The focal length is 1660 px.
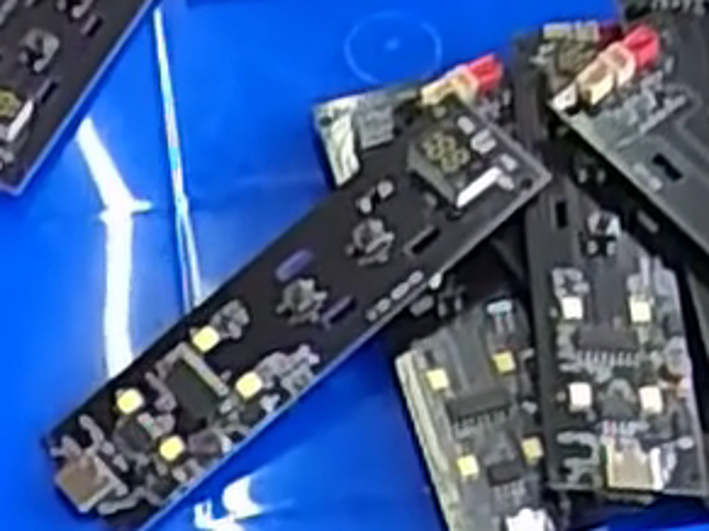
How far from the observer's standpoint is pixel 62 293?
28.3 cm

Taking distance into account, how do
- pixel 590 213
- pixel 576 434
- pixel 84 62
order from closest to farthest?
pixel 576 434
pixel 590 213
pixel 84 62

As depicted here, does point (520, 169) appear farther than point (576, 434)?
Yes

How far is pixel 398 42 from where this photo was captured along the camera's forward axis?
1.040ft

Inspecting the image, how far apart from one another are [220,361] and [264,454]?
0.02 metres

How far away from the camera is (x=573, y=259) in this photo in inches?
10.65

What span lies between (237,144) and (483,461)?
0.08 metres

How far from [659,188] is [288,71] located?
0.246 ft

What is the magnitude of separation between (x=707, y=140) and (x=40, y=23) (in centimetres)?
12.3

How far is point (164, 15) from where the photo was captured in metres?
0.32

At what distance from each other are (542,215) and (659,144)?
0.02 m

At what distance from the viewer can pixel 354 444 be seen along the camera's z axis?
0.898ft

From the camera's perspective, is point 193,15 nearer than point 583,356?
No

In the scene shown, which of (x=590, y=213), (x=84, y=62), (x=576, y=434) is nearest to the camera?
(x=576, y=434)

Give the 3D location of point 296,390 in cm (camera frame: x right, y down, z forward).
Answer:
(-0.9, 2.0, 26.8)

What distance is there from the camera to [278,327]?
0.27 meters

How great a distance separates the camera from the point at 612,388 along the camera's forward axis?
255 mm

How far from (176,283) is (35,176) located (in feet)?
0.10

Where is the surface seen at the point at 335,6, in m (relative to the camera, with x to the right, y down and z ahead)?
(-0.004, -0.050, 0.320)

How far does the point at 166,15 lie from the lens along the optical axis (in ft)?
1.04

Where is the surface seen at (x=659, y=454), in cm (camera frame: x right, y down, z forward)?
(4.5, 2.8, 24.6)

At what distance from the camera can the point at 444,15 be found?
32.1 cm

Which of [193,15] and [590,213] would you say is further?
[193,15]
